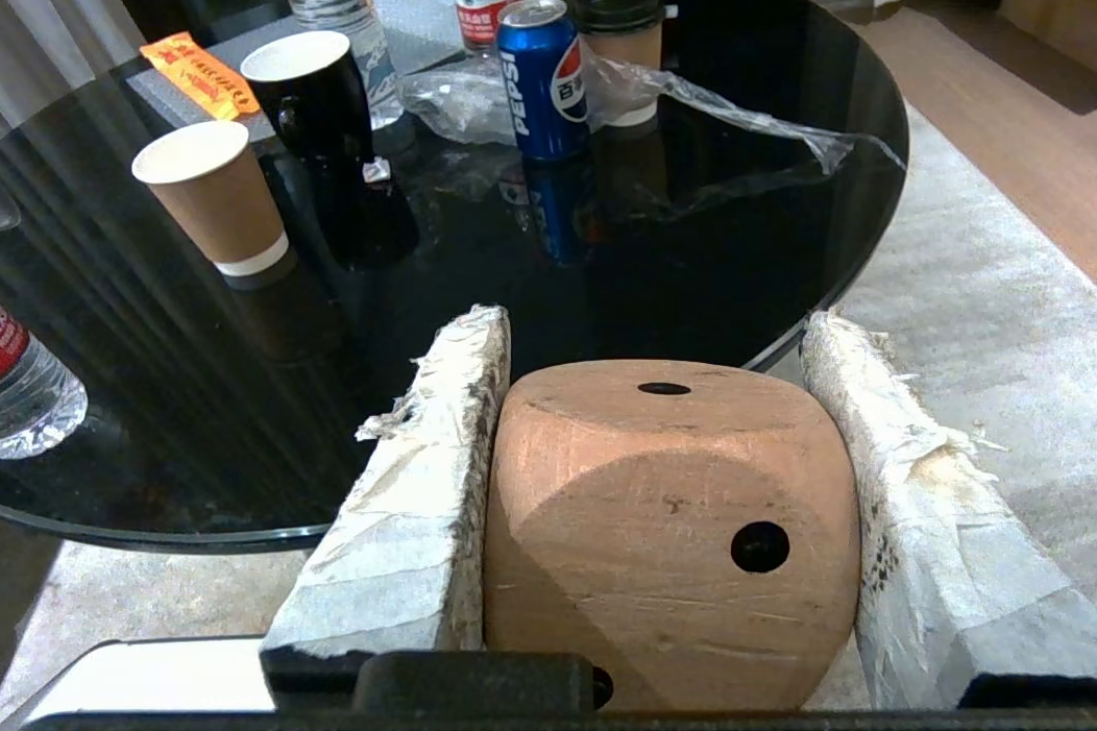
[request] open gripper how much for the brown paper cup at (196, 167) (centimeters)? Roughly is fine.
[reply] 7 centimeters
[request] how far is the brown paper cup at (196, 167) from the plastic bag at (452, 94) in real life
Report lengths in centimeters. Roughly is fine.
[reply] 23 centimeters
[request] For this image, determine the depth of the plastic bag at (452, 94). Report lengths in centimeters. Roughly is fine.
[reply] 60 centimeters
